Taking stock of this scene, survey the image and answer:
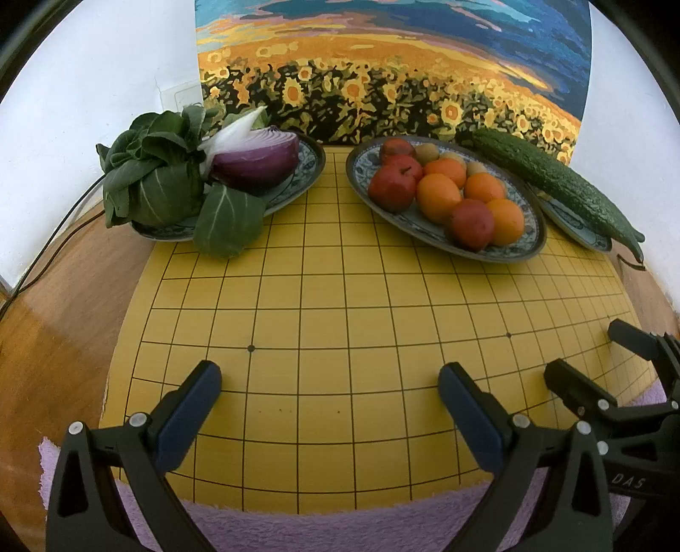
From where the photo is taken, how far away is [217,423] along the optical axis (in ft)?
0.324

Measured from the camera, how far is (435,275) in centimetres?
14.7

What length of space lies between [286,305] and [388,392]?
0.223 feet

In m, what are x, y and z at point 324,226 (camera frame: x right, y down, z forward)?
(-0.003, -0.042, 0.171)

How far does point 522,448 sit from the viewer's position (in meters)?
0.045

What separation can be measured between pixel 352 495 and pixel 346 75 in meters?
0.321

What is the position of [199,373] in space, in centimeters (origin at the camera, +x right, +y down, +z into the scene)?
(-5.1, 3.3, 8.9)

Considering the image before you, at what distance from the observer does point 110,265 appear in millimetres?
160

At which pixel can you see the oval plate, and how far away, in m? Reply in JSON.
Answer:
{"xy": [523, 251], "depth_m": 0.141}

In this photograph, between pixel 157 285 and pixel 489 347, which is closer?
pixel 489 347

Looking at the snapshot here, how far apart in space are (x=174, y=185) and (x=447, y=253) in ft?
0.571

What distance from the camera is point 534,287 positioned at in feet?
0.468

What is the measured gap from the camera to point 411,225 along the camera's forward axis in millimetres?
160

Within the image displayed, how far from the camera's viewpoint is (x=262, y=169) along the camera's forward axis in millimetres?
142

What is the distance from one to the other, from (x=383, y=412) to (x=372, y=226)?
11.8 centimetres

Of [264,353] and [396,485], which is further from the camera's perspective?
[264,353]

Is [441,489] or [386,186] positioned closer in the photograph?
[441,489]

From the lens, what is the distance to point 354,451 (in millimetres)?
94
